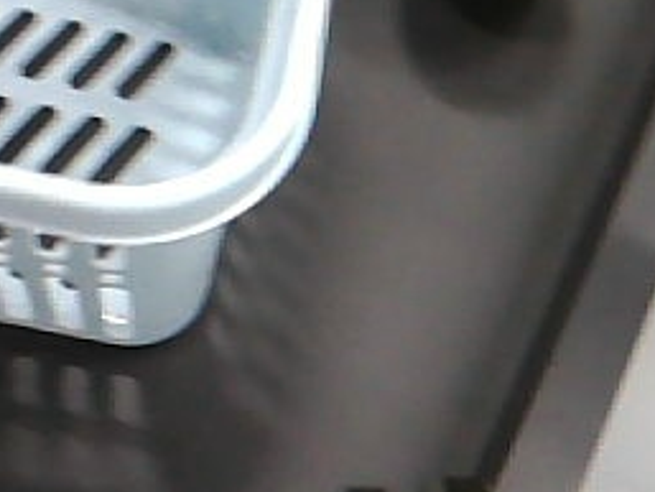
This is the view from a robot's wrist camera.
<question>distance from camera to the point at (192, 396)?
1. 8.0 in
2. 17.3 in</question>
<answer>2</answer>
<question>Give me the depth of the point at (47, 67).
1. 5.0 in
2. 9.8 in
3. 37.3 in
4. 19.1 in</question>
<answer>4</answer>
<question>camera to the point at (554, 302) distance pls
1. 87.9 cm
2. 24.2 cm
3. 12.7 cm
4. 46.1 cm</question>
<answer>4</answer>
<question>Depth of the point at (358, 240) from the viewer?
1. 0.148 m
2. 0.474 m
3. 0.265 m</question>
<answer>2</answer>
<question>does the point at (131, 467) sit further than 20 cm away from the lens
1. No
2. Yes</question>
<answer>2</answer>
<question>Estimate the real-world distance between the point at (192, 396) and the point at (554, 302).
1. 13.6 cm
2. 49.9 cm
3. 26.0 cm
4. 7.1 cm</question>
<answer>1</answer>
